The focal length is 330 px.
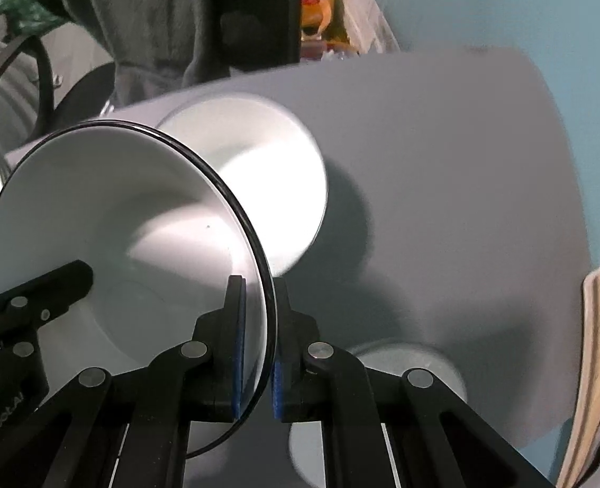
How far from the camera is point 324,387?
7.5 cm

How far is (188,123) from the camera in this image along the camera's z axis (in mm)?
177

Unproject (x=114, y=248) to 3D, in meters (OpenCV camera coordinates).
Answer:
(-0.085, 0.004, 0.132)

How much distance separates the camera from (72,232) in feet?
0.39

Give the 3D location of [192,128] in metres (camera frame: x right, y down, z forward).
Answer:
(-0.065, -0.070, 0.182)

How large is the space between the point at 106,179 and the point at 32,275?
0.179 ft

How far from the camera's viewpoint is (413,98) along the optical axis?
23.0 centimetres

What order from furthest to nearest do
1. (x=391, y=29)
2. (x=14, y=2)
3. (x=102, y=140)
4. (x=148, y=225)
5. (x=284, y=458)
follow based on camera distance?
(x=14, y=2) → (x=391, y=29) → (x=284, y=458) → (x=148, y=225) → (x=102, y=140)

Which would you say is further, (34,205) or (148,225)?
(148,225)

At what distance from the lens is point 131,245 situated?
134mm

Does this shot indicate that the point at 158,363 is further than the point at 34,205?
No

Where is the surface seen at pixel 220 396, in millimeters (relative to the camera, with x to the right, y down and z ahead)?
(-17, 36, 68)

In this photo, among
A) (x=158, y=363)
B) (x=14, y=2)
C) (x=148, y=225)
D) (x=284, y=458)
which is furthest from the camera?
(x=14, y=2)

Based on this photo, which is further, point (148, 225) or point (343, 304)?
point (343, 304)

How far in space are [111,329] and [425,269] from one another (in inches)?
8.04

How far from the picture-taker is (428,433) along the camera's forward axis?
2.25 inches

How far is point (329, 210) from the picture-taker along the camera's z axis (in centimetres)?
22.6

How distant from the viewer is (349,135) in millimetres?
227

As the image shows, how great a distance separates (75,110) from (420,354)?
1.986ft

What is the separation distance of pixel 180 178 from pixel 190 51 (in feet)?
1.07

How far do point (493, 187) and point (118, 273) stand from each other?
26.8cm

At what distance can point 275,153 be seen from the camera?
19.9cm

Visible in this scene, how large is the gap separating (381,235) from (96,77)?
0.55 metres
